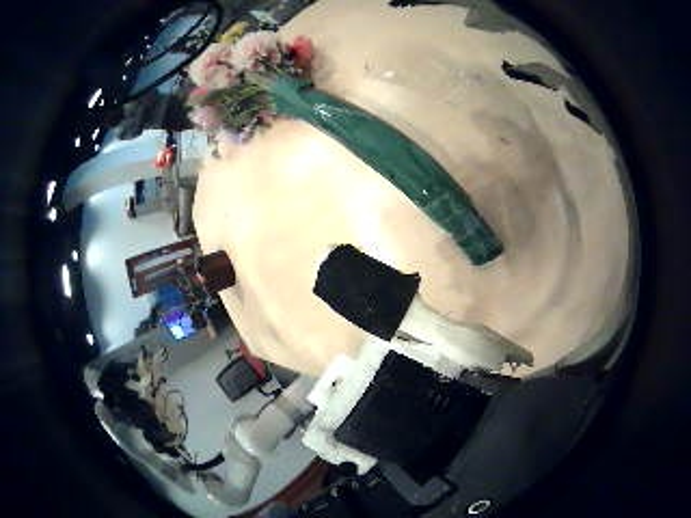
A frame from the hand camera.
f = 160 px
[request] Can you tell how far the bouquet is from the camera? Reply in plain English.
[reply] The distance from the camera to the bouquet is 10.9cm.
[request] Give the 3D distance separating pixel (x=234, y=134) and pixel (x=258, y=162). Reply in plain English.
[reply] Pixel (x=234, y=134) and pixel (x=258, y=162) sit about 7.9cm from each other.
